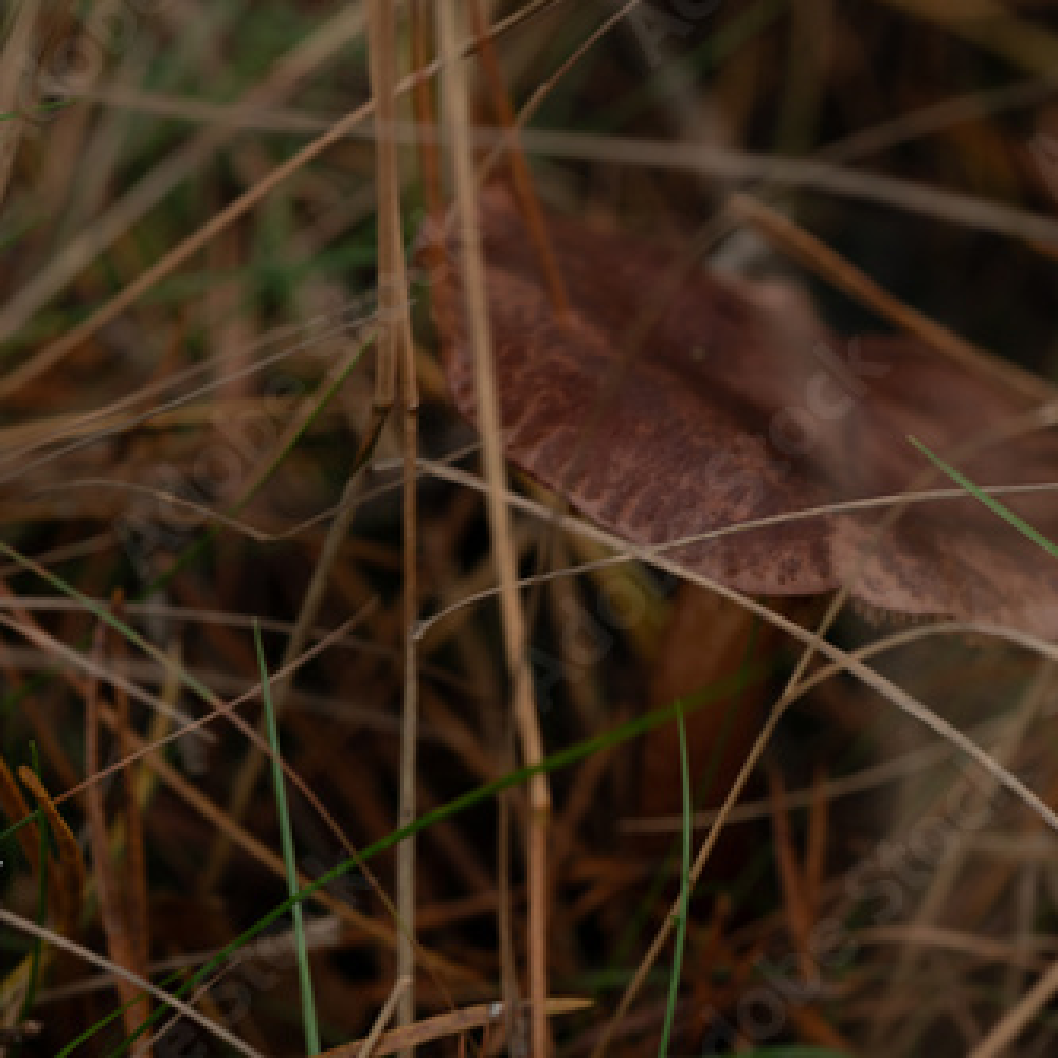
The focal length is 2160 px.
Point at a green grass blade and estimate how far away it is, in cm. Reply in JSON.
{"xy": [287, 856], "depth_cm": 23.8}
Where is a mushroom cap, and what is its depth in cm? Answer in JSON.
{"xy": [776, 436], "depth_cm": 26.3}
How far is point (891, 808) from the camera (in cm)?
33.3
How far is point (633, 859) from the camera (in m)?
0.320
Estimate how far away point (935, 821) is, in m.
0.324
